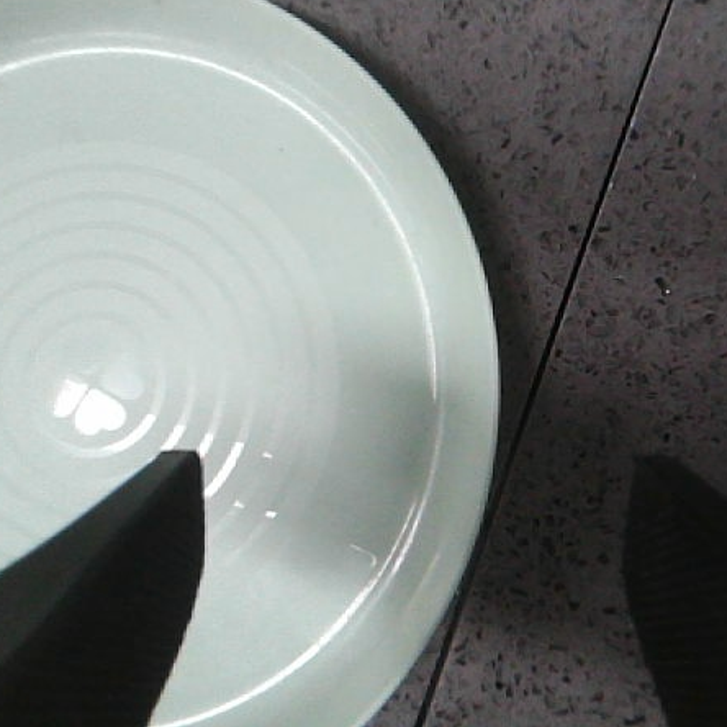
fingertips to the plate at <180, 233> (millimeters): 105
